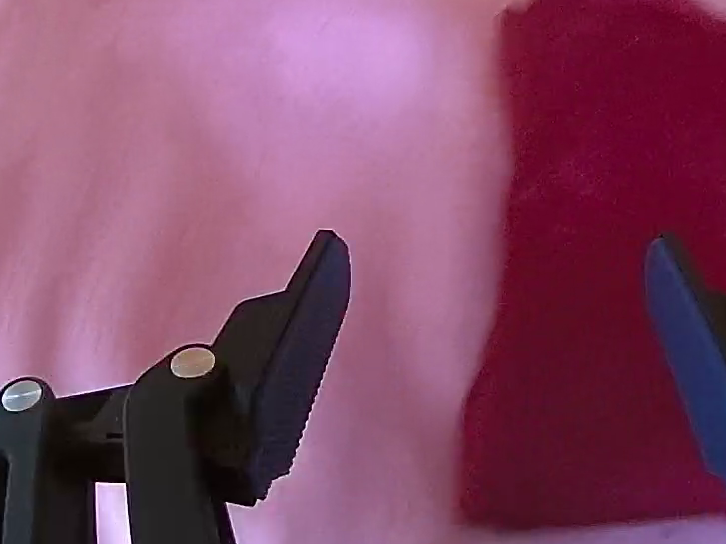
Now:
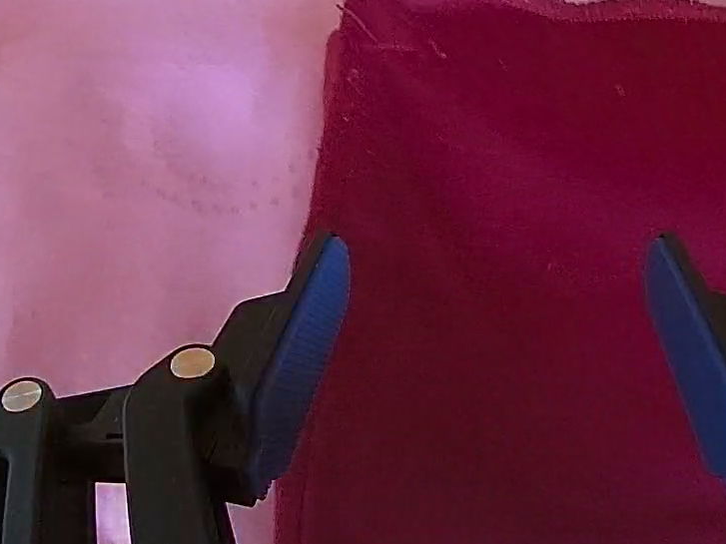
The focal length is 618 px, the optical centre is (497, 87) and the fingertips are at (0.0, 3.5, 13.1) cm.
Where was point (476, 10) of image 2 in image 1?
[639, 10]
